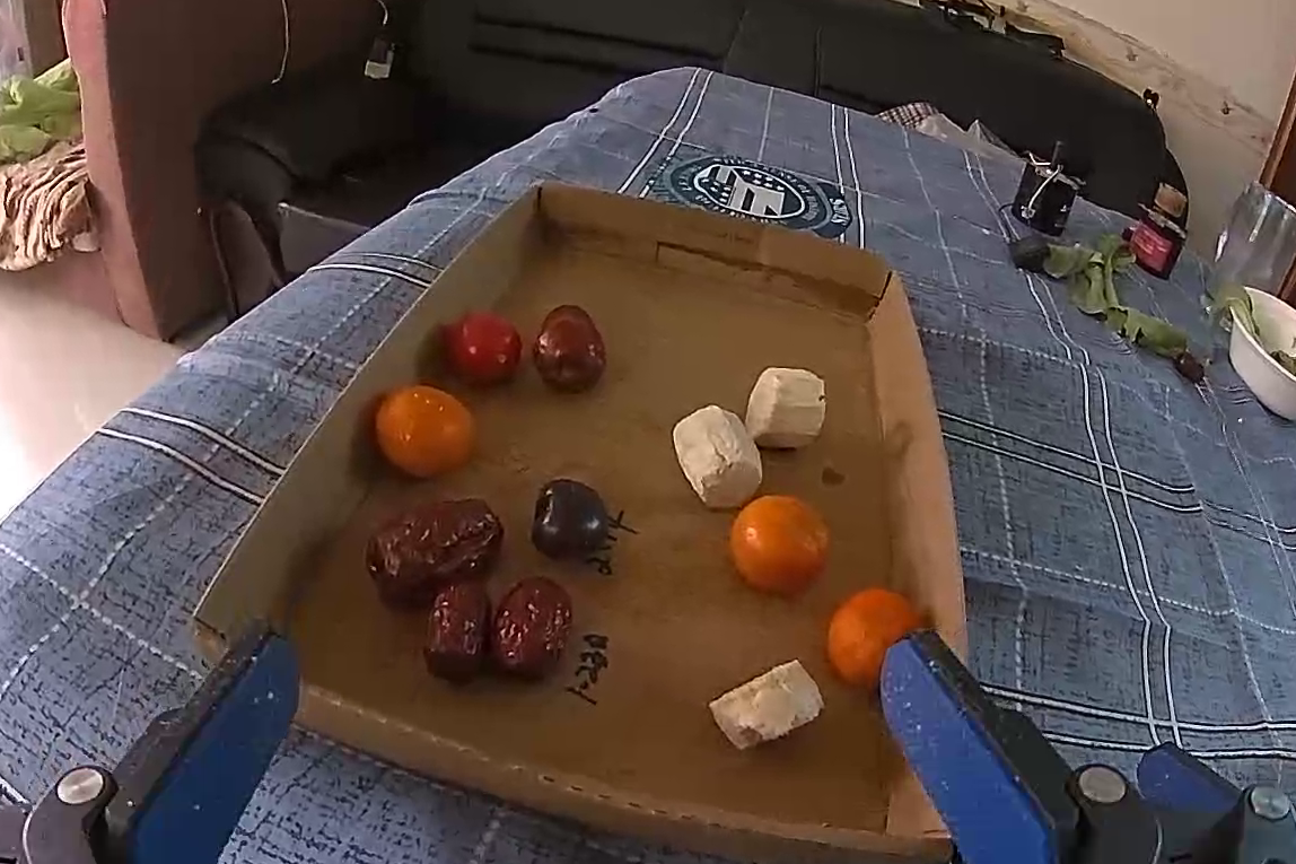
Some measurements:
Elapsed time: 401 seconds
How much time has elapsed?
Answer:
401 seconds
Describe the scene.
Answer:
An open gripper with blue pads reaches toward a shallow cardboard tray on a blue checked tablecloth. The tray holds orange, red and dark round fruits, wrinkled dark red dates and some off-white chunks. Behind the table is a dark sofa, with leafy greens, small bottles and a white bowl off to the right.
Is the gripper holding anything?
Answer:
No, its jaws are open and empty.
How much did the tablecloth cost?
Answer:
Can't tell from the photo.
Tell me the width of the red round fruit near x=484, y=348 in the real world. Roughly is fine.
Answer:
Close to 3 cm.
How far away from the viewer does the thing near x=168, y=125 sit? Roughly is fine.
Answer:
I'd estimate 115 cm.
